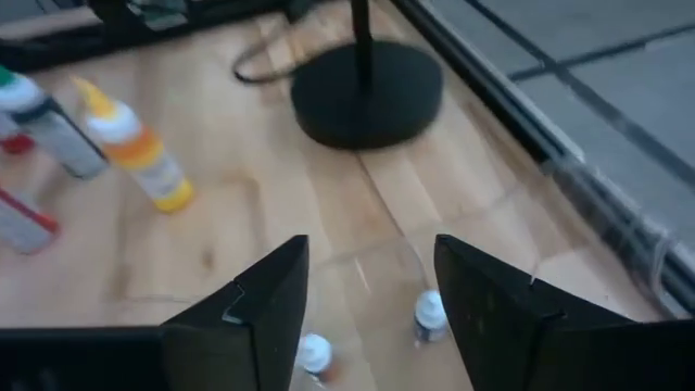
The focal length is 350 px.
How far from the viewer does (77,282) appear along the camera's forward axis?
269 millimetres

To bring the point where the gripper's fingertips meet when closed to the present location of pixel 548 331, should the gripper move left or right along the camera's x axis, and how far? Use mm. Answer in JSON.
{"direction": "right", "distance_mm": 22}

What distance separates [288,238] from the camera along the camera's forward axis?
27.6cm

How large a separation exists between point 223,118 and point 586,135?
5.100 feet

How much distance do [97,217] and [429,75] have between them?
330 mm

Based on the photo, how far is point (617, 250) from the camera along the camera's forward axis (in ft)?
0.792

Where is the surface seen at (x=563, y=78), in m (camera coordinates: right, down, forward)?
(1.030, -0.542, 1.657)

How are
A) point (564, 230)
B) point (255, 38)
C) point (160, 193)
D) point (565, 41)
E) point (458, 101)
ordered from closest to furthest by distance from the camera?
point (564, 230), point (160, 193), point (458, 101), point (255, 38), point (565, 41)

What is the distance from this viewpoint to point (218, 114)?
0.378m

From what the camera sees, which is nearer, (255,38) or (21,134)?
(21,134)

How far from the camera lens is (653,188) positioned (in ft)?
4.147

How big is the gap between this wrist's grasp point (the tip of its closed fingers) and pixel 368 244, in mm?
158

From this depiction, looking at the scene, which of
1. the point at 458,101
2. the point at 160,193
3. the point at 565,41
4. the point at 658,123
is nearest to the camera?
the point at 160,193

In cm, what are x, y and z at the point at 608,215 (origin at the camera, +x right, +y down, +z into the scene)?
(18.7, 1.6, 24.8)

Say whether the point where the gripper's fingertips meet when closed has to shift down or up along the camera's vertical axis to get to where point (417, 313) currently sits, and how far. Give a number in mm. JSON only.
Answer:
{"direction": "down", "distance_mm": 50}

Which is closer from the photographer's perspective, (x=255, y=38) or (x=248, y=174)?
(x=248, y=174)

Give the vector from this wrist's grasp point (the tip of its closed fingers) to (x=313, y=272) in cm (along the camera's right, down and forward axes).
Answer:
(-3.4, 3.9, 14.8)

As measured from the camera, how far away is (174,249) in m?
0.280

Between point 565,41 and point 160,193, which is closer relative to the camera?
point 160,193

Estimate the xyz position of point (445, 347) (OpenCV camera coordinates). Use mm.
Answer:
(62, 95, 217)

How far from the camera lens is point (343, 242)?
26.9cm

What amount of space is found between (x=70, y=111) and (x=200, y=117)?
17.0 centimetres

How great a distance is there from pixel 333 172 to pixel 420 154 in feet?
0.259

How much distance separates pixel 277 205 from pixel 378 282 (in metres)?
0.107

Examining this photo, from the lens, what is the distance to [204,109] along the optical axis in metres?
0.387

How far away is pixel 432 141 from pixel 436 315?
17.5cm

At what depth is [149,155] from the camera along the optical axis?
257mm
